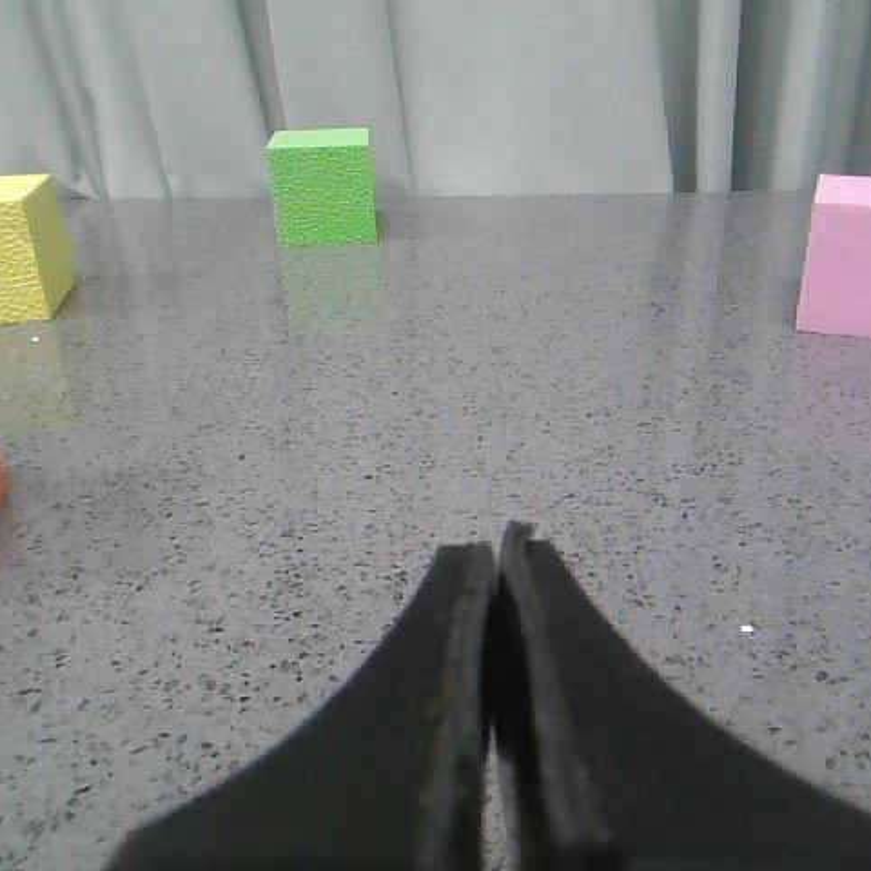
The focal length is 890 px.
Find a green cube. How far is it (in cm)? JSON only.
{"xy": [320, 167], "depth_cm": 53.5}
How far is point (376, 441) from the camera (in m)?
0.322
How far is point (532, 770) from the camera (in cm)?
7.9
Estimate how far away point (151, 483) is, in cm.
30.0
